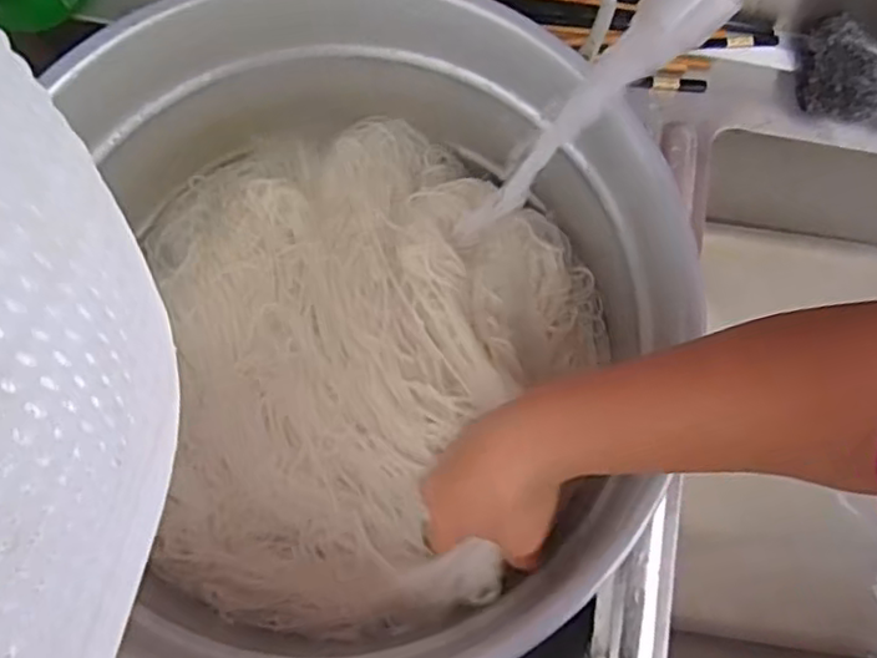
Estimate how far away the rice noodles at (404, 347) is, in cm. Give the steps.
Edge pixels: (374, 118), (374, 633)
True size: about 37.0 cm
Size in the image = 633 - 118 = 515 px
Focal length: about 770 px
Depth = focal length * true size / size in the image = 770 * 37.0 / 515 = 55.3 cm
